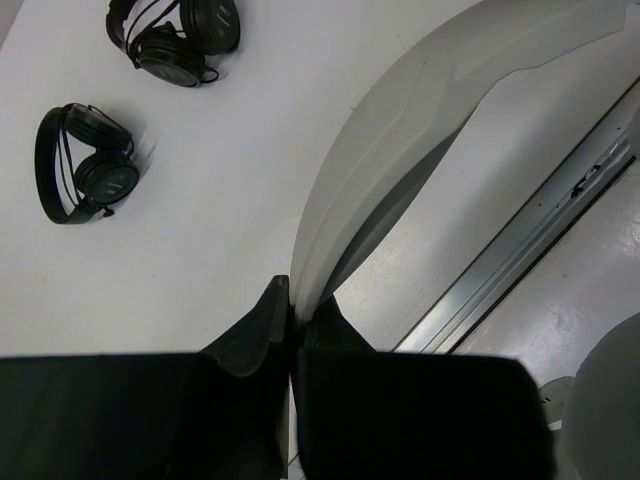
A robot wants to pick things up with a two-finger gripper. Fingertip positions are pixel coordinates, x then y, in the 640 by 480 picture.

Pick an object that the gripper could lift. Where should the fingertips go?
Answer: [[76, 160], [121, 112]]

